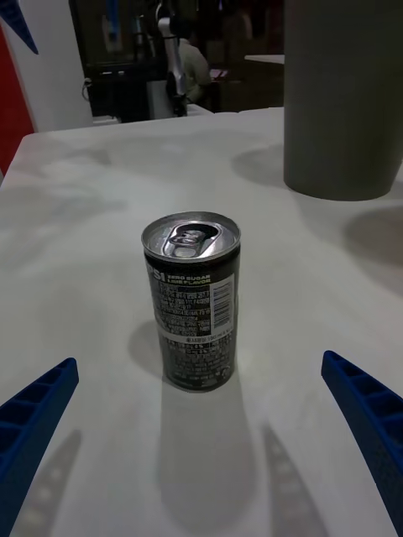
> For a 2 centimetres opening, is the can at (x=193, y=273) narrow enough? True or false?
False
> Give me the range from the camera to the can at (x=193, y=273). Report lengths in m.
0.154
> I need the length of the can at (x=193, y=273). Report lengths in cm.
10.8
